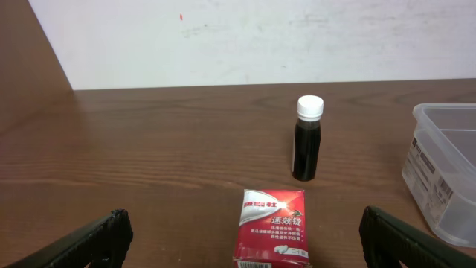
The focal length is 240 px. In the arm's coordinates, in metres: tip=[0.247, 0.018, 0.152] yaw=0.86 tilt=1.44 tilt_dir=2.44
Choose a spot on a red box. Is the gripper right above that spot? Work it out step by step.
Red box: pixel (271, 243)
Where the gripper would land: below the image
Gap right in the image ≈ 0.022 m
Gap up in the image ≈ 0.053 m
Image right, in the arm's axes = (cos(yaw), sin(yaw)) = (cos(0.86), sin(0.86)) = (0.652, 0.758)
Image up, in the arm's axes = (-sin(yaw), cos(yaw)) = (-0.758, 0.652)
Move = gap right * image right + gap up * image up = 0.022 * (0.652, 0.758) + 0.053 * (-0.758, 0.652) = (-0.026, 0.051) m
Goal = tip + move = (0.247, 0.018) + (-0.026, 0.051) = (0.221, 0.069) m
Length of the move = sqrt((-0.026)^2 + 0.051^2) = 0.057 m
Lined up (within 0.02 m)? 0.057 >= 0.02, so no
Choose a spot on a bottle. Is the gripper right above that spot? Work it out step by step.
Bottle: pixel (306, 129)
Where the gripper would land: below the image
Gap right in the image ≈ 0.077 m
Gap up in the image ≈ 0.183 m
Image right, in the arm's axes = (cos(yaw), sin(yaw)) = (cos(0.86), sin(0.86)) = (0.652, 0.758)
Image up, in the arm's axes = (-sin(yaw), cos(yaw)) = (-0.758, 0.652)
Move = gap right * image right + gap up * image up = 0.077 * (0.652, 0.758) + 0.183 * (-0.758, 0.652) = (-0.089, 0.178) m
Goal = tip + move = (0.247, 0.018) + (-0.089, 0.178) = (0.158, 0.196) m
Length of the move = sqrt((-0.089)^2 + 0.178^2) = 0.199 m
Lined up (within 0.02 m)? 0.199 >= 0.02, so no
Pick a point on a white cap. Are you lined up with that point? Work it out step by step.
White cap: pixel (309, 103)
Where the gripper would land: below the image
Gap right in the image ≈ 0.078 m
Gap up in the image ≈ 0.187 m
Image right, in the arm's axes = (cos(yaw), sin(yaw)) = (cos(0.86), sin(0.86)) = (0.652, 0.758)
Image up, in the arm's axes = (-sin(yaw), cos(yaw)) = (-0.758, 0.652)
Move = gap right * image right + gap up * image up = 0.078 * (0.652, 0.758) + 0.187 * (-0.758, 0.652) = (-0.091, 0.181) m
Goal = tip + move = (0.247, 0.018) + (-0.091, 0.181) = (0.156, 0.199) m
Length of the move = sqrt((-0.091)^2 + 0.181^2) = 0.203 m
Lined up (within 0.02 m)? 0.203 >= 0.02, so no
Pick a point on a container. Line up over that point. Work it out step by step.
Container: pixel (439, 173)
Where the gripper would land: below the image
Gap right in the image ≈ 0.189 m
Gap up in the image ≈ 0.110 m
Image right, in the arm's axes = (cos(yaw), sin(yaw)) = (cos(0.86), sin(0.86)) = (0.652, 0.758)
Image up, in the arm's axes = (-sin(yaw), cos(yaw)) = (-0.758, 0.652)
Move = gap right * image right + gap up * image up = 0.189 * (0.652, 0.758) + 0.110 * (-0.758, 0.652) = (0.040, 0.215) m
Goal = tip + move = (0.247, 0.018) + (0.040, 0.215) = (0.287, 0.233) m
Length of the move = sqrt(0.040^2 + 0.215^2) = 0.219 m
Lined up already (within 0.02 m)? 0.219 >= 0.02, so no
